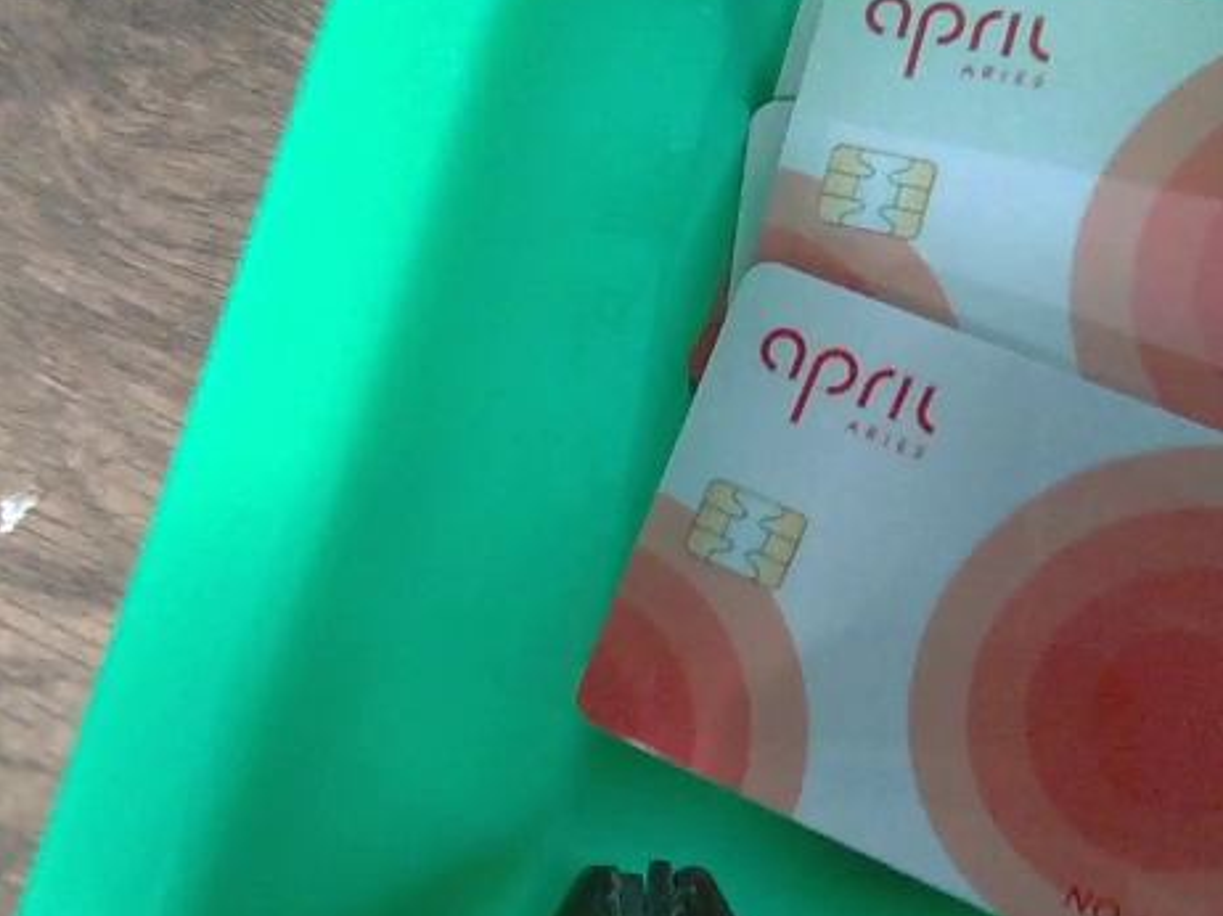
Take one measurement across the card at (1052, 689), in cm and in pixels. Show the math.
True size ≈ 5.4 cm
Opposite edges: (968, 900), (1164, 414)
Size in pixels = √((1164 - 968)² + (900 - 414)²) = 524 px
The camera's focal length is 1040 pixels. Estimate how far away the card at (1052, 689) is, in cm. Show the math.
Depth = focal length · true size / size in pixels = 1040 · 5.4 / 524 = 10.7 cm
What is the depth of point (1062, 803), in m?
0.11
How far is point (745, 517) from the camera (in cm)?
11.0
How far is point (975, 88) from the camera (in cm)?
10.8
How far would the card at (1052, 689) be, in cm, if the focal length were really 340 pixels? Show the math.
Depth = focal length · true size / size in pixels = 340 · 5.4 / 524 = 3.5 cm
